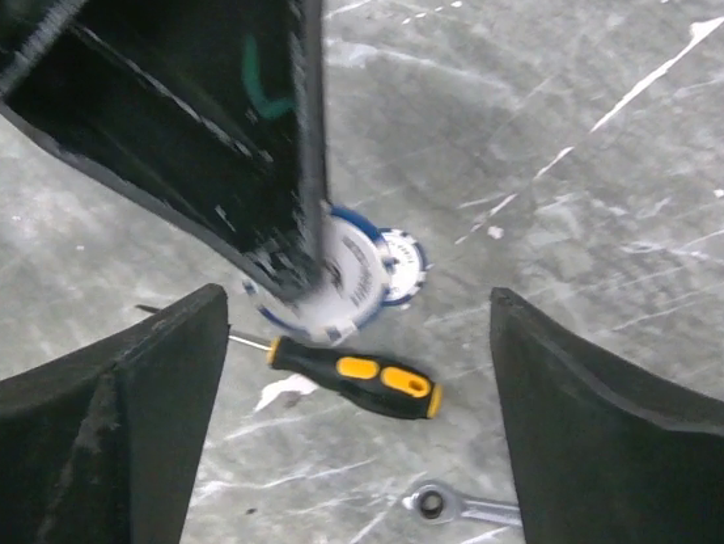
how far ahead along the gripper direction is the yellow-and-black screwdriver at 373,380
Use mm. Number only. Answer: 35
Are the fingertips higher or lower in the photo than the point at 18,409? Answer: higher
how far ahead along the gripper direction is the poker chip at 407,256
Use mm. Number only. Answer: 97
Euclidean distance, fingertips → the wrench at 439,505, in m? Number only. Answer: 0.177
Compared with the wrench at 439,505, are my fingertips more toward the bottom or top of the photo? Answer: top
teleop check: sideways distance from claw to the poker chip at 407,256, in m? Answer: right 0.021
